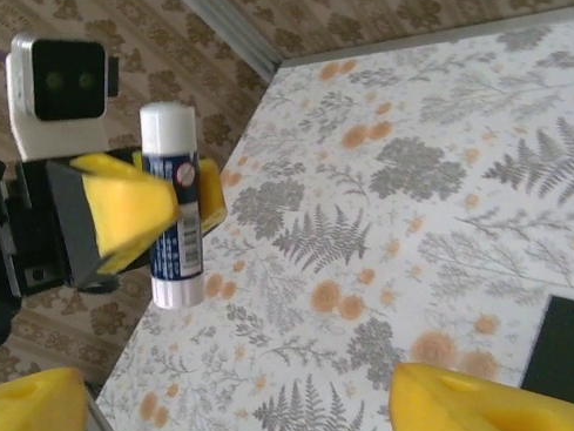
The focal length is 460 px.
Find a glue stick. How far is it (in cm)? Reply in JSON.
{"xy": [167, 123], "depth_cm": 19.3}
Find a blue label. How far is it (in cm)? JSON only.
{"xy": [177, 248], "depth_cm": 20.2}
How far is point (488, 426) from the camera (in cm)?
6.5
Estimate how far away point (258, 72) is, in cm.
96.4
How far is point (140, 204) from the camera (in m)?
0.19
